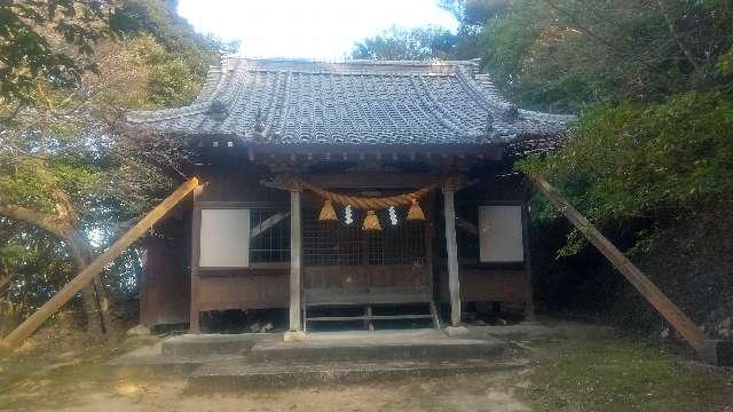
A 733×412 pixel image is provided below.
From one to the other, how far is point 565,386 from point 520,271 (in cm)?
441

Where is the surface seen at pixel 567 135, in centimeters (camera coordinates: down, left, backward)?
(-117, -333, -905)

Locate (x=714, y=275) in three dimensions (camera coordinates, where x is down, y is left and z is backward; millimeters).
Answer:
(1196, -5998, -9430)

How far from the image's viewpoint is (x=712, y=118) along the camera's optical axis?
5.43 m

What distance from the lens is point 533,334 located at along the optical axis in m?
9.98

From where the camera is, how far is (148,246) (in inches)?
474

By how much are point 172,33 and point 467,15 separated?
15.9 m

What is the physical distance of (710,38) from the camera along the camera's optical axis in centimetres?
923

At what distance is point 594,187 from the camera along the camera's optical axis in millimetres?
7984

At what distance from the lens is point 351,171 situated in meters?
10.0

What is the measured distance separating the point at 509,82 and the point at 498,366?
512 inches

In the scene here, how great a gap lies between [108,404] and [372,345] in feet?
12.2

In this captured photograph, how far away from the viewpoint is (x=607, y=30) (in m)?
10.7

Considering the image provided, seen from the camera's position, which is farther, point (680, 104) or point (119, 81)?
point (119, 81)

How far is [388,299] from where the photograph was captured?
10492 millimetres

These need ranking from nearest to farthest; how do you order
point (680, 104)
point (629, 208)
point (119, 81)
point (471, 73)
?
1. point (680, 104)
2. point (629, 208)
3. point (119, 81)
4. point (471, 73)

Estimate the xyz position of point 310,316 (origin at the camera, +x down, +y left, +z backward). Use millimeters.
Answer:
(2245, 1128, -11102)

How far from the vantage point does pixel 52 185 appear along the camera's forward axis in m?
11.1

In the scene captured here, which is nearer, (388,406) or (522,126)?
(388,406)

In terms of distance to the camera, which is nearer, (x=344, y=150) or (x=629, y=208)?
(x=629, y=208)

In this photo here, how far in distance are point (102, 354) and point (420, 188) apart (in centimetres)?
674

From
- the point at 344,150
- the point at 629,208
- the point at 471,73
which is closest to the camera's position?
the point at 629,208

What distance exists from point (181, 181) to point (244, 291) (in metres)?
2.85
